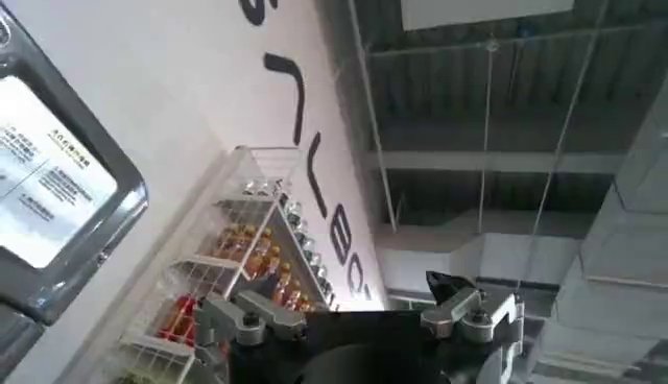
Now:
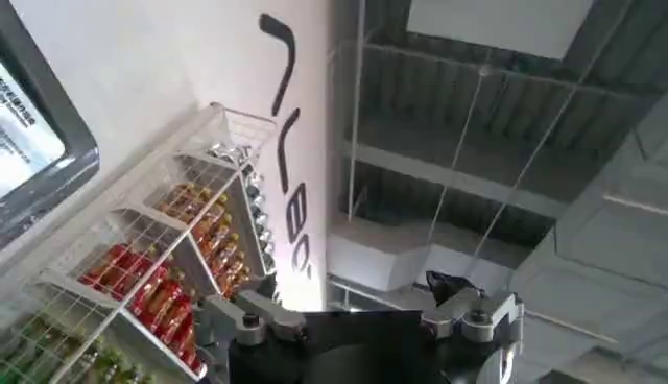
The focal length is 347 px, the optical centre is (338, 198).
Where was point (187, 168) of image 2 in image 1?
[228, 211]
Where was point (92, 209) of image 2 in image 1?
[153, 268]
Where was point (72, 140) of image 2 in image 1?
[122, 177]
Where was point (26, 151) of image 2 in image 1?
[87, 190]
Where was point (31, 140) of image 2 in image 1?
[89, 180]
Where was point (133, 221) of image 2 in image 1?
[190, 271]
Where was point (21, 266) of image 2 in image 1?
[104, 333]
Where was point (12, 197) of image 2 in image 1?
[82, 236]
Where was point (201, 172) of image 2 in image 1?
[241, 212]
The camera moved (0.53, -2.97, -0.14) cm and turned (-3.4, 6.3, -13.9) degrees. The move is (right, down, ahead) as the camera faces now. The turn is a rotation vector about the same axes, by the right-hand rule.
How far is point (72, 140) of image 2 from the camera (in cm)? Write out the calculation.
Same point in image 1: (122, 177)
Lens distortion: small
Corrected for the turn = (122, 177) rotated by (3.4, -6.3, 13.9) degrees = (78, 93)
Parallax in y = 93 - 140 = -47 px
Pixels from centre = 93 - 198 = -105 px
Depth = (focal length · move down - pixels from centre · move ahead) / parallax = (347 · (-2.97) - (-105) · (-0.14)) / (-47) = (-1030.59 - 14.7) / (-47) = -1045.29 / (-47) = 22.2 cm
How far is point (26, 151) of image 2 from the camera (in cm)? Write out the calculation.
Same point in image 1: (87, 190)
Lens distortion: small
Corrected for the turn = (87, 190) rotated by (3.4, -6.3, 13.9) degrees = (35, 97)
Parallax in y = 97 - 151 = -54 px
Pixels from centre = 97 - 198 = -101 px
Depth = (focal length · move down - pixels from centre · move ahead) / parallax = (347 · (-2.97) - (-101) · (-0.14)) / (-54) = (-1030.59 - 14.14) / (-54) = -1044.73 / (-54) = 19.3 cm
